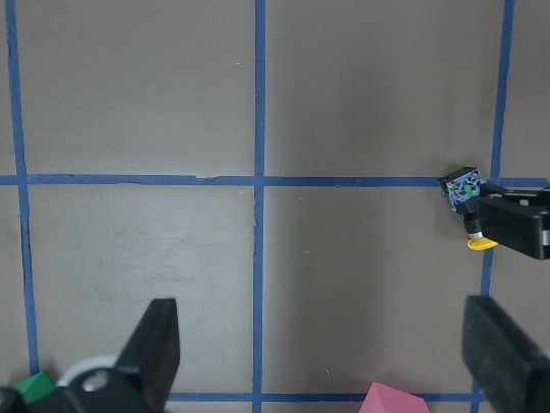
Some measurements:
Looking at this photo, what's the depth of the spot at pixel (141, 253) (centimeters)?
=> 49.6cm.
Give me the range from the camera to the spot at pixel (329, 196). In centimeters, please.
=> 48.3cm.
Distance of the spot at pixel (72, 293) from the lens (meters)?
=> 0.505m.
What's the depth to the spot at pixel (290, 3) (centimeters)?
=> 45.0cm.
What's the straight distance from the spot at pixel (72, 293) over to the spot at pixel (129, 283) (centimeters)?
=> 6.1cm.
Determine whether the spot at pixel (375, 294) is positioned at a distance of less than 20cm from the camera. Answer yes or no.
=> No.
